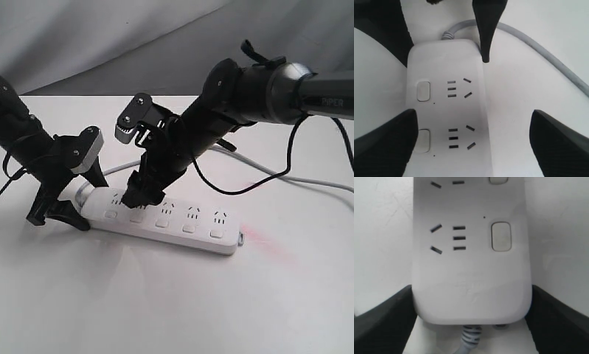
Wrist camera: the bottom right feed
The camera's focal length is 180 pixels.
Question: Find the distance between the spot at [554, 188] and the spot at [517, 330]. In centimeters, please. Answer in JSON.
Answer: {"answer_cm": 14.0}

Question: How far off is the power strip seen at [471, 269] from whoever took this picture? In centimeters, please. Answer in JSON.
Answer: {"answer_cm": 10.2}

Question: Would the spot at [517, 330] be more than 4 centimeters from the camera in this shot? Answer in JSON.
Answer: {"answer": true}

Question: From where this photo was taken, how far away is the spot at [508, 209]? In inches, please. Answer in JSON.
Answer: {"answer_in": 4.3}

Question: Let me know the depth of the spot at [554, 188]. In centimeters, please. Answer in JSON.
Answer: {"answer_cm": 16.1}

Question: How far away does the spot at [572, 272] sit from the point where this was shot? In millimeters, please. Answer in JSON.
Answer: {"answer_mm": 150}

